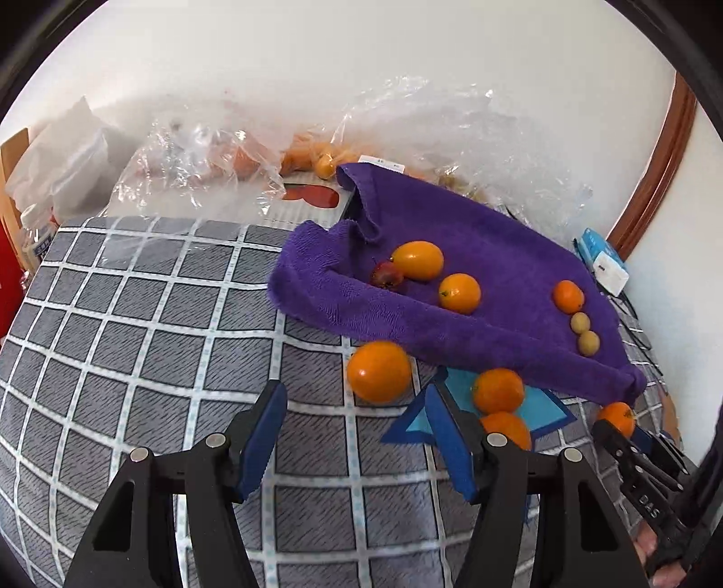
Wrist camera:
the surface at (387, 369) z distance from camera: 13.5 cm
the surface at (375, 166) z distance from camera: 28.1 cm
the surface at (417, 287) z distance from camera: 21.0 cm
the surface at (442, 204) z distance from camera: 29.1 cm
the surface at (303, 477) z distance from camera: 11.3 cm
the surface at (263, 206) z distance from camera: 19.2 cm
